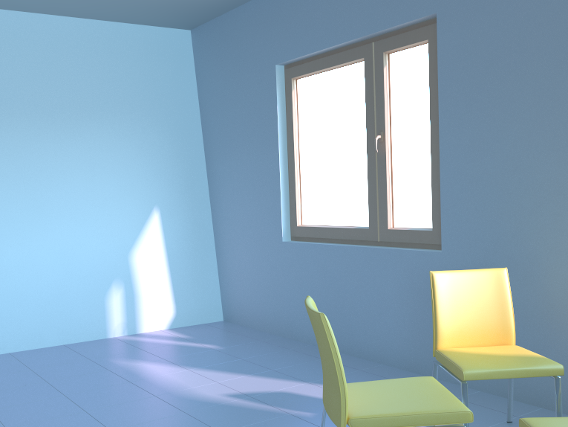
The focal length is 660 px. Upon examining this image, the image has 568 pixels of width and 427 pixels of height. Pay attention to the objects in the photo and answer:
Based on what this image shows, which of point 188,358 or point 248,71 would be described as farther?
point 248,71

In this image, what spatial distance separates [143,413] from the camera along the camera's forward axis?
323 centimetres

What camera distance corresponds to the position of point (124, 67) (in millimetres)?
5344

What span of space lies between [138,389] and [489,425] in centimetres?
187

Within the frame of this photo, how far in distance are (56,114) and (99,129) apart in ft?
1.14

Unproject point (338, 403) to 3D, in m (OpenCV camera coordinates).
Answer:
(0.17, 0.59, 2.03)

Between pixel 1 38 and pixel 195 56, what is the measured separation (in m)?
1.59

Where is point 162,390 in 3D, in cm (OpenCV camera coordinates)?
(-68, 98, 361)

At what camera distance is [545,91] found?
3.08 m

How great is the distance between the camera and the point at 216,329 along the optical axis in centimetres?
520

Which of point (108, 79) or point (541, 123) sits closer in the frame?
point (541, 123)

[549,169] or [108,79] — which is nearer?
[549,169]

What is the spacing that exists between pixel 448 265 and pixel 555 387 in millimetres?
1118

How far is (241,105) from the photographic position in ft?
16.9

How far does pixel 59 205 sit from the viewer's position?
488 cm

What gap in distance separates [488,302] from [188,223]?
311 cm

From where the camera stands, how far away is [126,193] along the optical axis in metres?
5.21

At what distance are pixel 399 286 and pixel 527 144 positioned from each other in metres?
1.13

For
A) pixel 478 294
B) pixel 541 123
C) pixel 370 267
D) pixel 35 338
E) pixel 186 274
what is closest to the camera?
pixel 478 294

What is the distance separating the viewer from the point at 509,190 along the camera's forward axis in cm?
325

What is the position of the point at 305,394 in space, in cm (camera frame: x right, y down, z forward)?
(11, 96, 346)

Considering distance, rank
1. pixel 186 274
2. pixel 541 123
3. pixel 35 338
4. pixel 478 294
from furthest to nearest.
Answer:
pixel 186 274, pixel 35 338, pixel 541 123, pixel 478 294

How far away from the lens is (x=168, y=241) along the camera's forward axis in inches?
211
